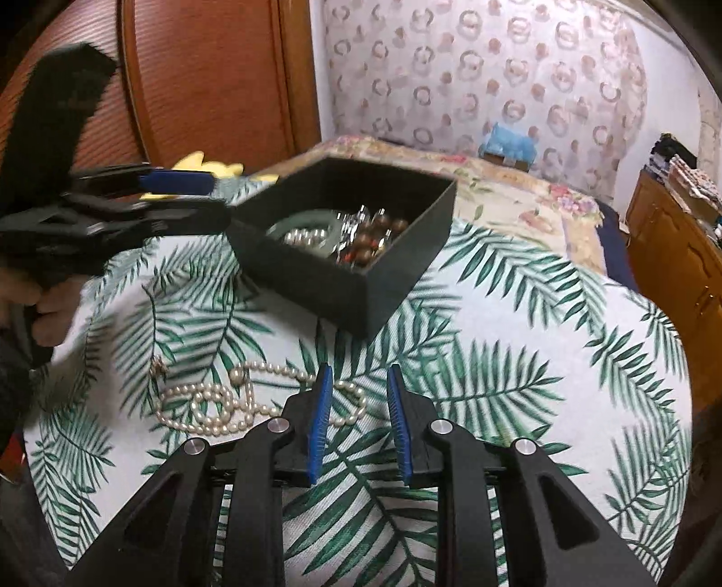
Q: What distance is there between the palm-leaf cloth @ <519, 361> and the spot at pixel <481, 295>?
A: The actual distance between the palm-leaf cloth @ <519, 361> and the spot at pixel <481, 295> is close to 2.2 inches.
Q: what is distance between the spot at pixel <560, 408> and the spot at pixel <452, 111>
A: The spot at pixel <560, 408> and the spot at pixel <452, 111> sit about 79.4 inches from each other.
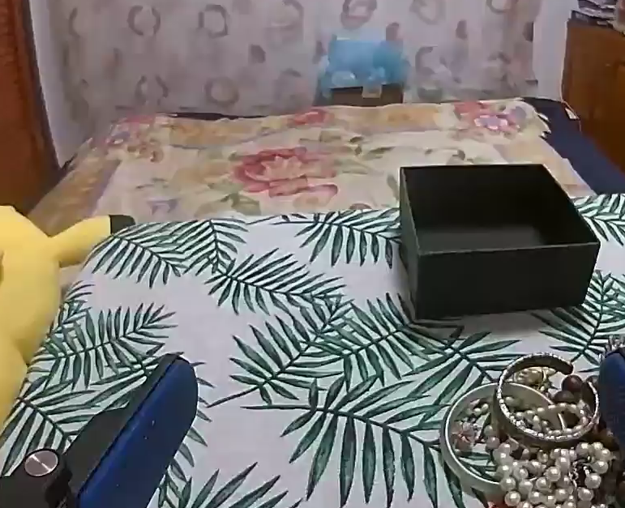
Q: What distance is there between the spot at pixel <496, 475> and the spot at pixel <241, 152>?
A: The actual distance between the spot at pixel <496, 475> and the spot at pixel <241, 152> is close to 47.8 inches.
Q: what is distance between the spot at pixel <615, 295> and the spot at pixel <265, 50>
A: The spot at pixel <615, 295> and the spot at pixel <265, 50> sit about 78.7 inches from each other.
